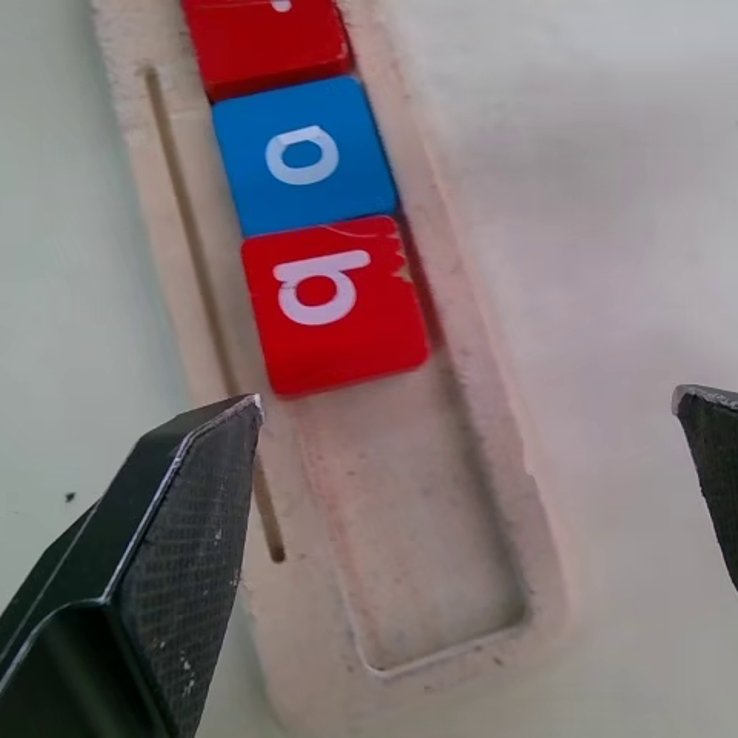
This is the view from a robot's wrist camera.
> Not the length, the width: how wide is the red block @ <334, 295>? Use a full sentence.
The estimated width of the red block @ <334, 295> is 3.0 centimetres.
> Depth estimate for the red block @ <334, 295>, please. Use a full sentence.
The distance between the lens and the red block @ <334, 295> is 11.7 centimetres.
